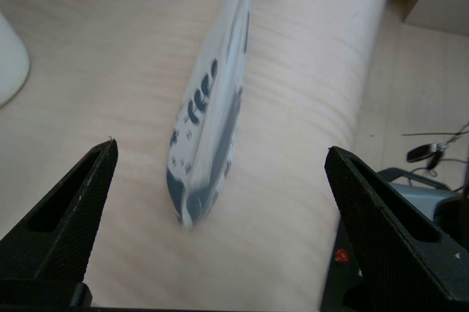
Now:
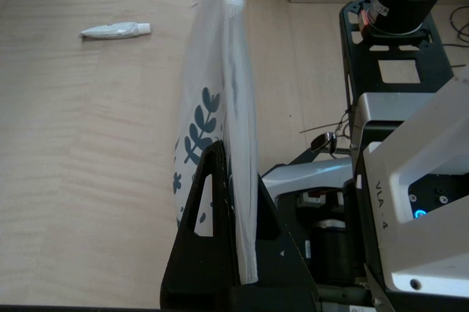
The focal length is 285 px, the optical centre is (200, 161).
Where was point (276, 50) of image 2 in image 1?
[375, 67]
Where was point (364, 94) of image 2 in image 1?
out of view
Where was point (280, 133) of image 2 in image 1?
[356, 149]
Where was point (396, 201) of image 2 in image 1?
out of view
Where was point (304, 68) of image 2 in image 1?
[400, 92]
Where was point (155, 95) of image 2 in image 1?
[307, 18]
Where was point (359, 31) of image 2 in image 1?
out of view
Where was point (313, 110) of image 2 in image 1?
[400, 137]
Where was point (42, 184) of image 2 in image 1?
[185, 64]
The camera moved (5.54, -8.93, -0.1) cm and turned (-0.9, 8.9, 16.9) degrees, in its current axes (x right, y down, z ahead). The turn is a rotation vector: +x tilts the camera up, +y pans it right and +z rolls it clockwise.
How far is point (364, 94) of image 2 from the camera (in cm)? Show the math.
Match in image 1: out of view, so can't triangulate
Depth by eye ≈ 43.6 cm
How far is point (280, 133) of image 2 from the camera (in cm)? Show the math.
Match in image 1: (356, 149)
Lens distortion: small
Without the rotation = (356, 149) rotated by (0.9, -8.9, -16.9) degrees = (293, 110)
Disparity in y = 110 − 133 = -23 px
Pixels from centre = 110 − 161 = -51 px
Depth = (focal length × move down − pixels from centre × move ahead) ÷ disparity = (285 × (-8.93) − (-51) × (-0.1)) ÷ (-23) = (-2545.05 − 5.1) ÷ (-23) = -2550.15 ÷ (-23) = 110.9 cm
